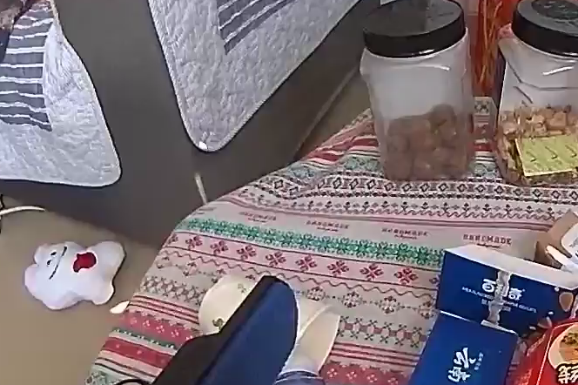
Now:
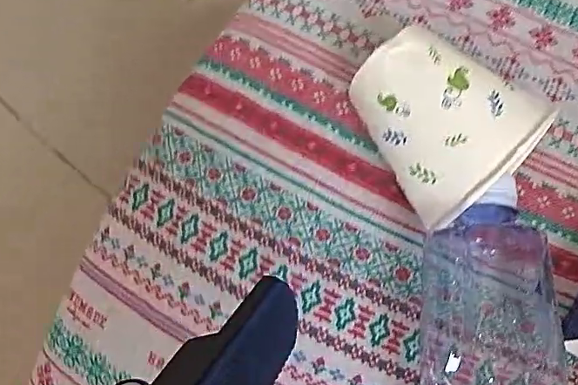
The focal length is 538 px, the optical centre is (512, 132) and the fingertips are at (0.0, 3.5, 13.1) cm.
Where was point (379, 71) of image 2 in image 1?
[210, 307]
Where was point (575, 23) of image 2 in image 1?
[360, 251]
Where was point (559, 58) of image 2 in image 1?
[351, 279]
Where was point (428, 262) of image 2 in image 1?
out of view
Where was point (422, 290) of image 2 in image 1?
out of view
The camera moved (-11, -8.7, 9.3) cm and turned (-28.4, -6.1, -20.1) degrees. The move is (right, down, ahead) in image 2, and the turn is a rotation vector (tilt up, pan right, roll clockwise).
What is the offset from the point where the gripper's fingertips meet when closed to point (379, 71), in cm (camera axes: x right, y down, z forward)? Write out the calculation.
Match in image 1: (210, 307)
Lens distortion: too large to triangulate
Depth by eye ≈ 24.0 cm
Right of the camera ≈ -6.1 cm
Down from the camera ≈ -2.8 cm
From the fingertips = (right, down, depth) - fingertips = (-6.1, -2.8, 24.0) - (0.0, 3.5, 13.1) = (-6.1, -6.3, 10.9) cm
Between the fingers? no
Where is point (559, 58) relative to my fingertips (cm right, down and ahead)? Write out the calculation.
Match in image 1: (351, 279)
Lens distortion: too large to triangulate
Depth by eye ≈ 32.4 cm
Right of the camera = (x - centre x) * depth / focal length = (559 - 512) * 32.4 / 538 = 2.8 cm
Down from the camera = (y - centre y) * depth / focal length = (58 - 132) * 32.4 / 538 = -4.5 cm
From the fingertips = (right, down, depth) - fingertips = (2.8, -4.5, 32.4) - (0.0, 3.5, 13.1) = (2.8, -8.0, 19.3) cm
Between the fingers? no
